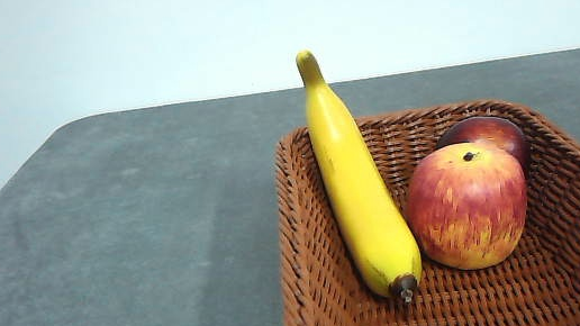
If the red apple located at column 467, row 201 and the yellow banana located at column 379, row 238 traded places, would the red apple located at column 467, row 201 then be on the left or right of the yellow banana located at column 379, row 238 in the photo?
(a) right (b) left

(b)

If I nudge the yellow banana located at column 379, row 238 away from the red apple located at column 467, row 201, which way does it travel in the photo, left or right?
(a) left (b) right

(a)

